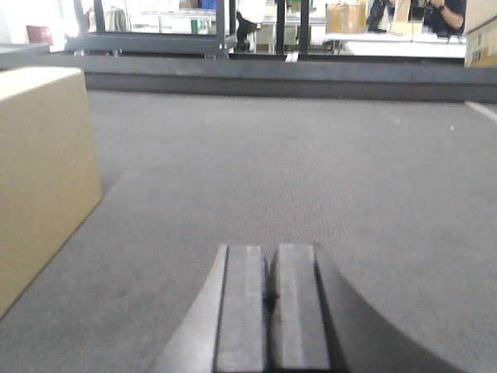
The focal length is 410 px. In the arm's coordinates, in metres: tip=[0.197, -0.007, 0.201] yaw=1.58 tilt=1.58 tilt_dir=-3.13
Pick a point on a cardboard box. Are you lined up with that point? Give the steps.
Cardboard box: at (50, 190)
Going straight down, the gripper lands at: (264, 262)
Error right in the picture ≈ -0.201 m
Error up in the picture ≈ 0.250 m
Picture right, in the arm's axes = (cos(yaw), sin(yaw)) = (cos(1.58), sin(1.58)) = (-0.009, 1.000)
Picture up, in the arm's axes = (-sin(yaw), cos(yaw)) = (-1.000, -0.009)
Move = error right · picture right + error up · picture up = -0.201 · (-0.009, 1.000) + 0.250 · (-1.000, -0.009) = (-0.248, -0.203) m
New position = tip + move = (0.197, -0.007) + (-0.248, -0.203) = (-0.051, -0.210) m
Length of the move = √((-0.248)² + (-0.203)²) = 0.320 m
Lined up (within 0.02 m)? 0.320 ≥ 0.02, so no
